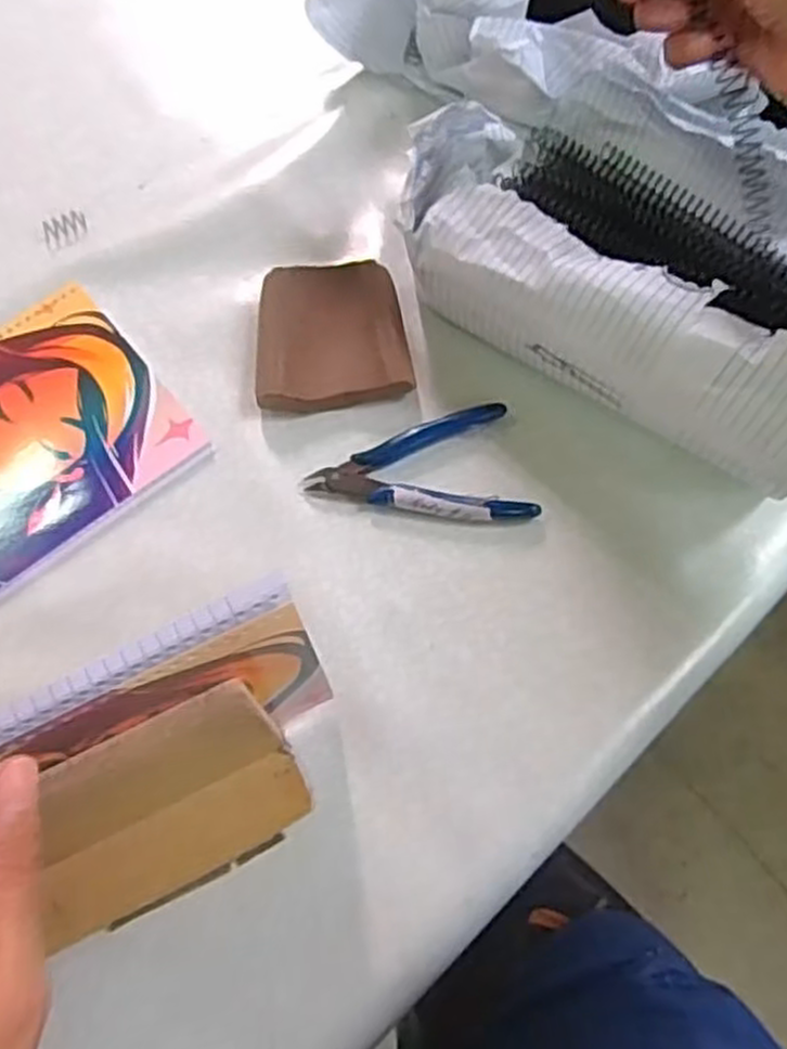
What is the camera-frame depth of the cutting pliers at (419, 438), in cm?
46.4
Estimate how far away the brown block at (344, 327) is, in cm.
49.4
